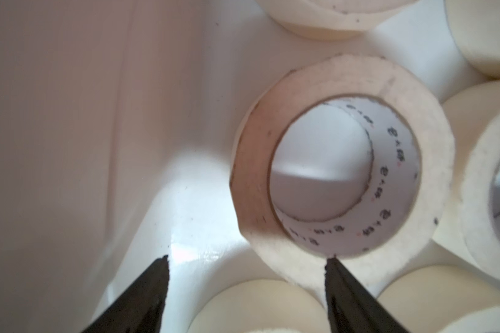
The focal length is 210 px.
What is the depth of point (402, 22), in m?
0.13
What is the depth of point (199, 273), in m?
0.14
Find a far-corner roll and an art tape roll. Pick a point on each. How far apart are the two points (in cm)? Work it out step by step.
Far-corner roll: at (381, 232), depth ≈ 11.5 cm
Art tape roll: at (485, 230), depth ≈ 11.4 cm
Difference across the image ≈ 5.8 cm
Depth difference = 11.5 - 11.4 = 0.1 cm
Distance = sqrt(difference across the image^2 + depth difference^2) = sqrt(5.8^2 + 0.1^2) = 5.8 cm
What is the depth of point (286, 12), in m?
0.11
